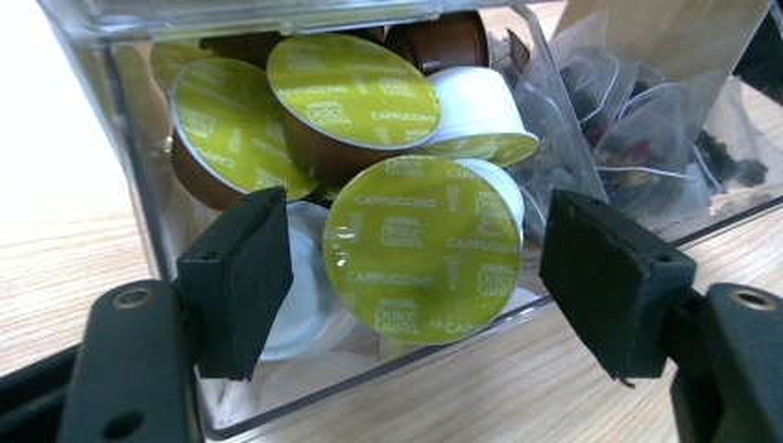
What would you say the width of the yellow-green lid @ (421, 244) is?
5.2 cm or so.

